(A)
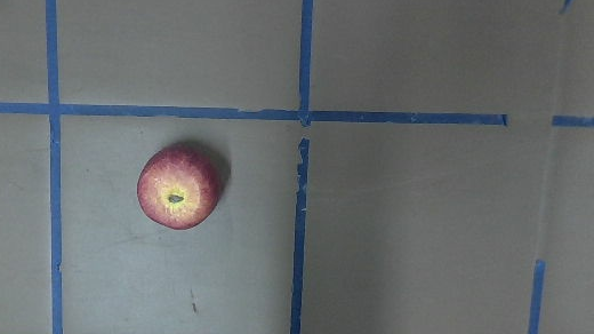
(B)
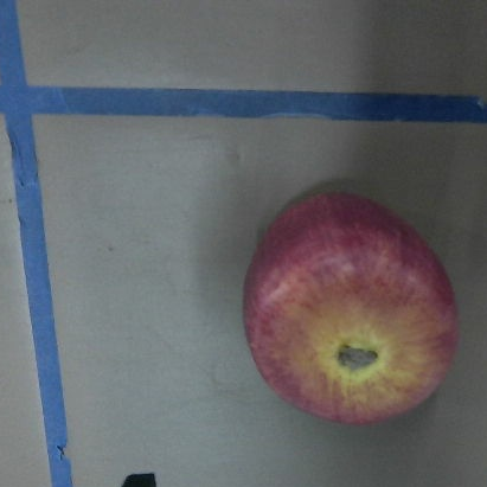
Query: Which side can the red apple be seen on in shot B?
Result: right
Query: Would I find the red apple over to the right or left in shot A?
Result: left
